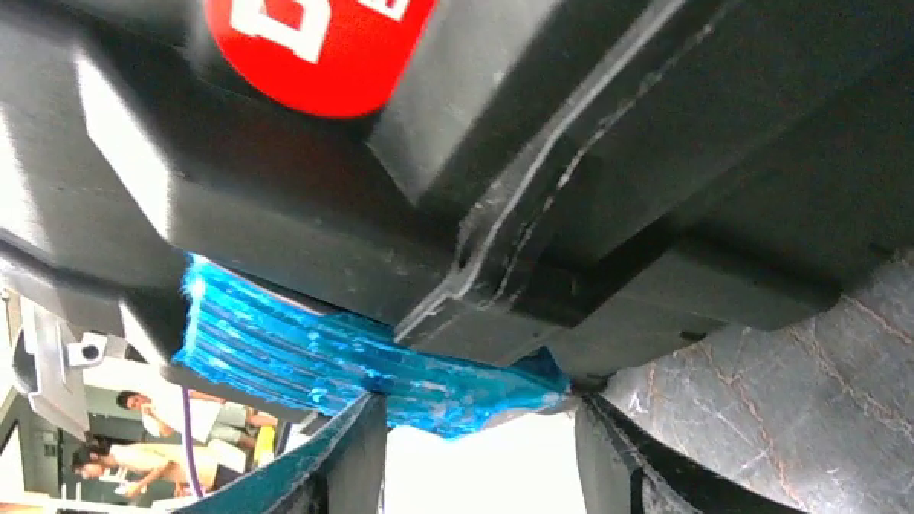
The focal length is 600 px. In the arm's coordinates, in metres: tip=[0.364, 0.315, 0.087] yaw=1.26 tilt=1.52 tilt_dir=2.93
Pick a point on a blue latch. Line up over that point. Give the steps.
Blue latch: pixel (338, 354)
Spot straight below the gripper: (477, 403)
Gap right in the image ≈ 0.006 m, after correcting for the viewing angle (in raw pixels, the point is left of the landing spot)
Gap up in the image ≈ 0.000 m
Image right, in the arm's axes = (cos(yaw), sin(yaw)) = (cos(1.26), sin(1.26)) = (0.306, 0.952)
Image up, in the arm's axes = (-sin(yaw), cos(yaw)) = (-0.952, 0.306)
Move = gap right × image right + gap up × image up = 0.006 × (0.306, 0.952) + 0.000 × (-0.952, 0.306) = (0.002, 0.006) m
Target = tip + move = (0.364, 0.315) + (0.002, 0.006) = (0.366, 0.321) m
Distance to move = √(0.002² + 0.006²) = 0.006 m
Already lined up (within 0.02 m)? 0.006 < 0.02, so yes
